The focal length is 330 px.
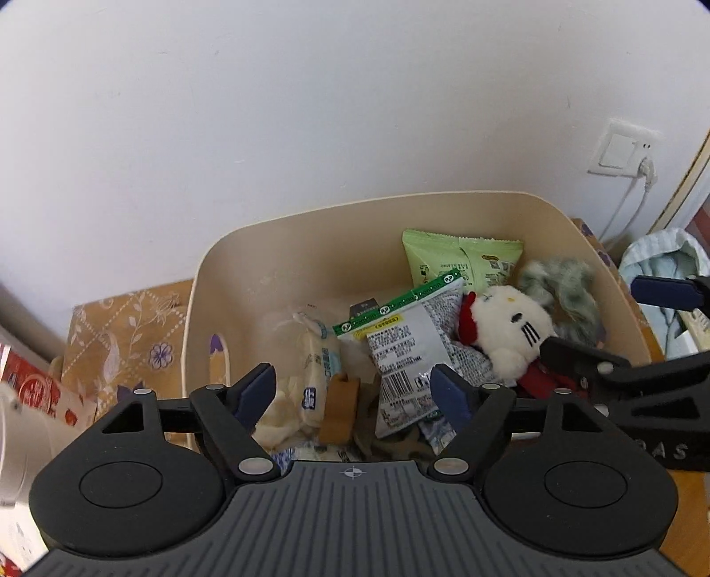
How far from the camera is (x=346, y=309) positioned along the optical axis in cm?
28.7

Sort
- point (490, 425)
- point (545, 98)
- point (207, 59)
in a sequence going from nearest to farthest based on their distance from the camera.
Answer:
1. point (490, 425)
2. point (207, 59)
3. point (545, 98)

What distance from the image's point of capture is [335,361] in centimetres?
24.7

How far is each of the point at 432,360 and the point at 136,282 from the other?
0.32m

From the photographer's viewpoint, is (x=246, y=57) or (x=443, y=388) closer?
(x=443, y=388)

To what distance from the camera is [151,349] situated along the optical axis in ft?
0.92

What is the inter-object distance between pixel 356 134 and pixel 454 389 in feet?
0.79

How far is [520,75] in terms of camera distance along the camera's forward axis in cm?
22.7

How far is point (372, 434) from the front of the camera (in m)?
0.22

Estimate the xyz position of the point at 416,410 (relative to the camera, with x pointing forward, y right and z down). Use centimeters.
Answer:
(20.2, 4.0, 7.6)

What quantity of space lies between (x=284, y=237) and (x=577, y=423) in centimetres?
21.3

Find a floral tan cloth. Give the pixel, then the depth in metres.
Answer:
(120, 342), 0.281 metres

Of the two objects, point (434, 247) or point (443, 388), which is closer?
point (443, 388)

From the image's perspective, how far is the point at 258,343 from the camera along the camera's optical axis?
28.2cm

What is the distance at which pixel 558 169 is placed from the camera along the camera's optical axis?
1.051 feet

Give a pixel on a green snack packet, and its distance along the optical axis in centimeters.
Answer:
(462, 262), 25.0 centimeters

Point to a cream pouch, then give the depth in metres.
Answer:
[315, 373], 0.235 metres

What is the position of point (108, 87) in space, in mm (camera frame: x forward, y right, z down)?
(149, -177, -147)

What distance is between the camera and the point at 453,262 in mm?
249

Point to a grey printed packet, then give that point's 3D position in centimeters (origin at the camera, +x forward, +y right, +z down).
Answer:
[408,355], at (20.1, 3.3, 3.9)

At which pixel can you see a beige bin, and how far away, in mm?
[311, 249], 251 mm

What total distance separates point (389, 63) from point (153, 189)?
225 mm

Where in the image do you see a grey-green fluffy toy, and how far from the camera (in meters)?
[564,289], 0.206 meters
